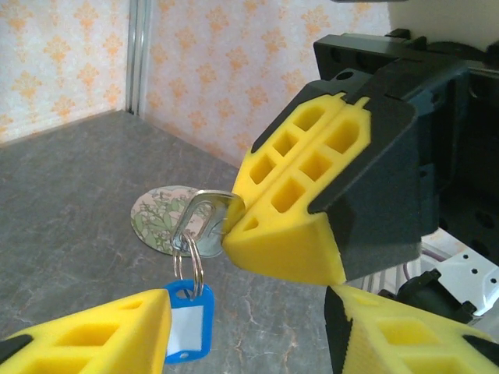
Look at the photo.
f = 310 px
Tell me the distance from the camera to the blue tag at (189, 342).
1. 31.5 cm 2. 18.4 cm 3. 10.8 cm 4. 6.3 cm

3

Sideways, where's the blue tag at (189, 342) compared to the fingertips?
1. 2.1 cm to the left 2. 2.1 cm to the right

1

